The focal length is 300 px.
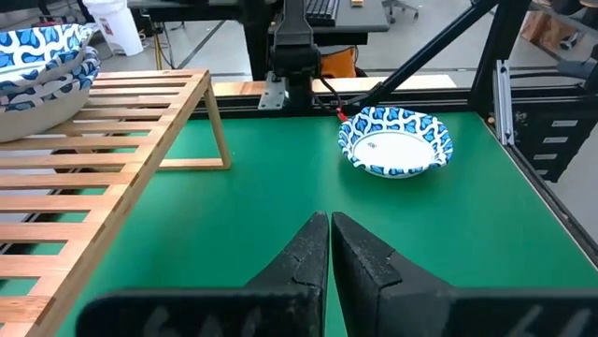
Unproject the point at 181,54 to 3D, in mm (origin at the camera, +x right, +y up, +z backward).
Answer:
(-1273, 1256, -3201)

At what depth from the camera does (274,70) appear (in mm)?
583

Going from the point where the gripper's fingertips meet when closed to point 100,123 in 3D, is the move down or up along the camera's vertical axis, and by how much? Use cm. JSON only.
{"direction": "up", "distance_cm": 7.3}

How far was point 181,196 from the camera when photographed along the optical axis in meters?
0.489

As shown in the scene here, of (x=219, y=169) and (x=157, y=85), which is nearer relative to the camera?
(x=157, y=85)

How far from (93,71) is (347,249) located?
1.182 ft

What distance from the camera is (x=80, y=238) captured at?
206 mm

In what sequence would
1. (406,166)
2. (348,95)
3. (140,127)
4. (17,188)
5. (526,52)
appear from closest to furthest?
(17,188), (140,127), (406,166), (348,95), (526,52)

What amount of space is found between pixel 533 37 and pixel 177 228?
170.43 inches

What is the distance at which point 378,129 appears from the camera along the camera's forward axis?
569 mm

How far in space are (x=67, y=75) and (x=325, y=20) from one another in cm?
89.5

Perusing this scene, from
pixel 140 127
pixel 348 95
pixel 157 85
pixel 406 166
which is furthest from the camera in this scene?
pixel 348 95

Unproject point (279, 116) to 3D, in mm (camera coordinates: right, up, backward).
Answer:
(-47, 122, -659)

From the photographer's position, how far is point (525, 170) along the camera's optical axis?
50.1 centimetres

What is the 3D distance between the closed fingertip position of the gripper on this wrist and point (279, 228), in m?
0.330

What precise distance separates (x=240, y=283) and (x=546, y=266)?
37.7 cm

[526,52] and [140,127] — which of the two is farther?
[526,52]

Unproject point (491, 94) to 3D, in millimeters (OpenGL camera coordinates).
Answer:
(384, 160, -608)

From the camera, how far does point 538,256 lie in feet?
1.241

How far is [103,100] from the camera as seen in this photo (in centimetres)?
36.3

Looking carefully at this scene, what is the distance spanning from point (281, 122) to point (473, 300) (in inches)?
24.50

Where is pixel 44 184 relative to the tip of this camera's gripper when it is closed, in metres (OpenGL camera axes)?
(-0.224, 0.009, -0.140)

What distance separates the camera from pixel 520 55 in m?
3.113

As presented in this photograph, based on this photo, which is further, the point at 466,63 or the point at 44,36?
the point at 466,63

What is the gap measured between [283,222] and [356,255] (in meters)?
0.373

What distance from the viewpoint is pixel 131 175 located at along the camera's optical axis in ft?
0.831

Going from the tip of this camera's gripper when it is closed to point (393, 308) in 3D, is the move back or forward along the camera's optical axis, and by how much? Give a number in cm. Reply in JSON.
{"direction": "back", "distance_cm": 5.8}
